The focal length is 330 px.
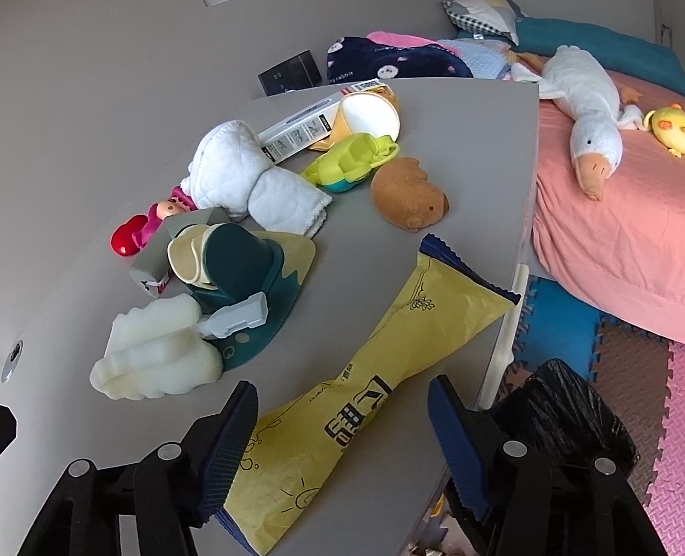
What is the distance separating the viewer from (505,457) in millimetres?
66

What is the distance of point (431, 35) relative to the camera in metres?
1.16

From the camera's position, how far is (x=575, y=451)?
1.824 feet

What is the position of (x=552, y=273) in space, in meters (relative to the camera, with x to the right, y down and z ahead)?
(0.572, -0.023, 0.776)

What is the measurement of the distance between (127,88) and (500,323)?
541 millimetres

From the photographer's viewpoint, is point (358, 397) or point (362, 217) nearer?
point (358, 397)

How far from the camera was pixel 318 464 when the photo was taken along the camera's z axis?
0.338 ft

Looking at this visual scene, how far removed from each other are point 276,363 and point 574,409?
704 mm

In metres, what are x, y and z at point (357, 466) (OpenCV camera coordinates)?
(0.006, 0.071, 0.111)

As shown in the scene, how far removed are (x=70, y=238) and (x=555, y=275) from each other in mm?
1053

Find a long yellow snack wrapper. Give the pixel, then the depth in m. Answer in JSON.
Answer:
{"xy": [386, 365], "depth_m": 0.120}

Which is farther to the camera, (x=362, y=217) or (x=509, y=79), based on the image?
(x=509, y=79)

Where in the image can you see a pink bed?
[666, 220]

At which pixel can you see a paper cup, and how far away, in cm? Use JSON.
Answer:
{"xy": [370, 115], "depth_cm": 24.1}

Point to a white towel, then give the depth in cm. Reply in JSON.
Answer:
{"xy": [245, 171], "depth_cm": 19.8}

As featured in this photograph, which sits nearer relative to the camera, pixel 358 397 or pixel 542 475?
pixel 542 475

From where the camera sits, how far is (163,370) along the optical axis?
14.6 centimetres

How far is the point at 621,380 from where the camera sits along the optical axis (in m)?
0.65

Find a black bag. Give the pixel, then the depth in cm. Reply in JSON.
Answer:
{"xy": [564, 425], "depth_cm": 57.5}

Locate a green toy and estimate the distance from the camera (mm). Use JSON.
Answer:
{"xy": [348, 160], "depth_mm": 206}

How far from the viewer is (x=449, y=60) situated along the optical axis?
0.51 m

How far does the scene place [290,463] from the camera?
0.334 ft

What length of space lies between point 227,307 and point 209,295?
1.3 cm
